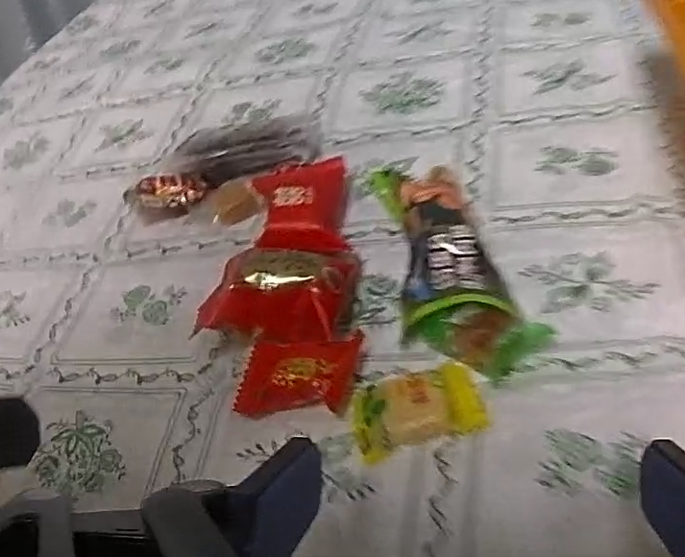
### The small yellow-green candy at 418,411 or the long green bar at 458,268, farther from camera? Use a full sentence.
In terms of distance to the camera, between the small yellow-green candy at 418,411 and the long green bar at 458,268 the larger belongs to the long green bar.

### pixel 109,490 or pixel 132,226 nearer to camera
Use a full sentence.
Checking pixel 109,490 against pixel 132,226, the one with less depth is pixel 109,490.

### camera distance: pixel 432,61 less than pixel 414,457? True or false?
False

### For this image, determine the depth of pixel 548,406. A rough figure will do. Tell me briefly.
In camera coordinates, pixel 548,406 has a depth of 24 cm.

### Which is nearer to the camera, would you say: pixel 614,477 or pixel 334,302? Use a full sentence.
Pixel 614,477 and pixel 334,302 differ in depth, and the closer of them is pixel 614,477.

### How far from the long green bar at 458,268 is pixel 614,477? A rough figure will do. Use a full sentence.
The distance separating pixel 614,477 and the long green bar at 458,268 is roughly 10 cm.

